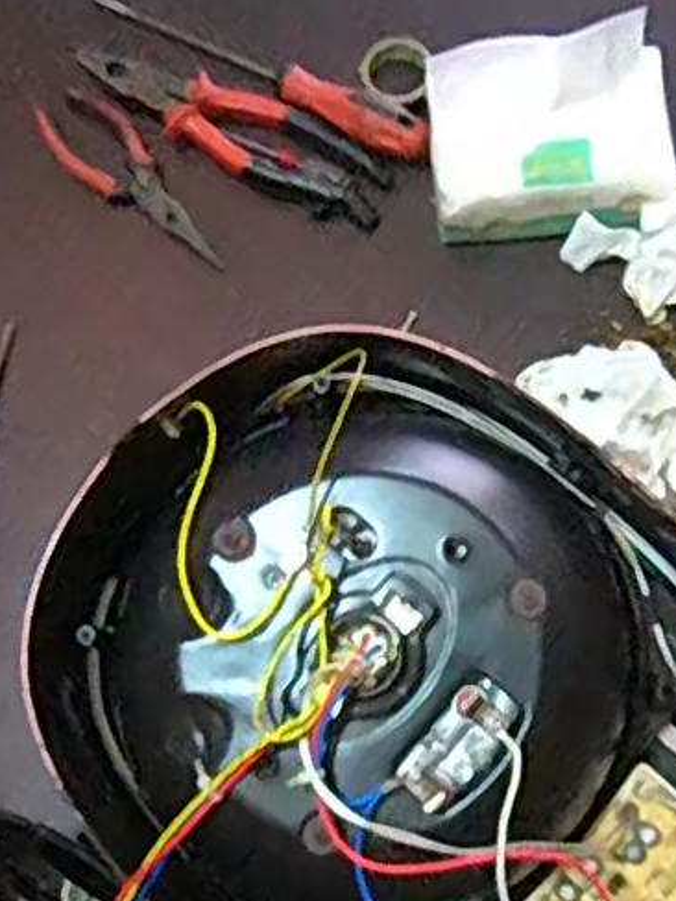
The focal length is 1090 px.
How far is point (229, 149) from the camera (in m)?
0.678
